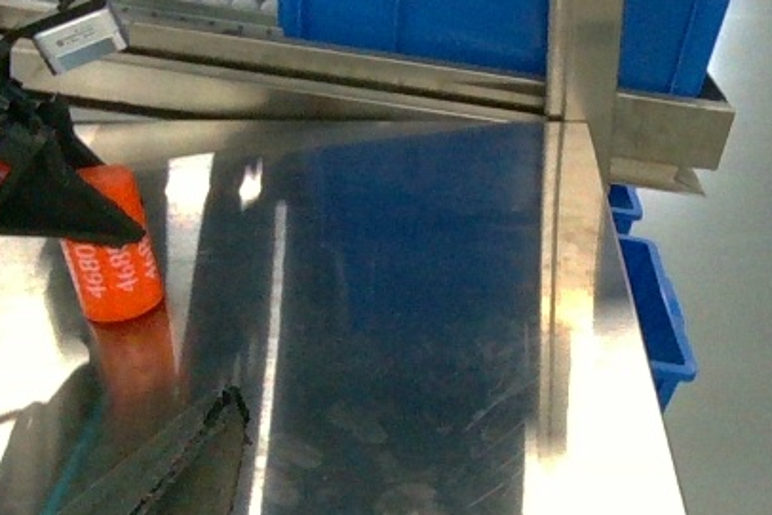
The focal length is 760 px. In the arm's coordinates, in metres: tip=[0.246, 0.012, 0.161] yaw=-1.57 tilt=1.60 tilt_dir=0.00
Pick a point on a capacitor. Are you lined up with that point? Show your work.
Capacitor: at (115, 276)
Spot straight below the gripper: below the picture
Offset right in the picture ~ -0.223 m
Offset up in the picture ~ 0.287 m
Picture right, in the arm's axes = (cos(yaw), sin(yaw)) = (cos(-1.57), sin(-1.57)) = (0.001, -1.000)
Picture up, in the arm's axes = (-sin(yaw), cos(yaw)) = (1.000, 0.001)
Move = offset right * picture right + offset up * picture up = -0.223 * (0.001, -1.000) + 0.287 * (1.000, 0.001) = (0.287, 0.223) m
Target = tip + move = (0.246, 0.012) + (0.287, 0.223) = (0.533, 0.235) m
Length of the move = sqrt(0.287**2 + 0.223**2) = 0.363 m
Lined up (within 0.02 m)? 0.363 >= 0.02, so no
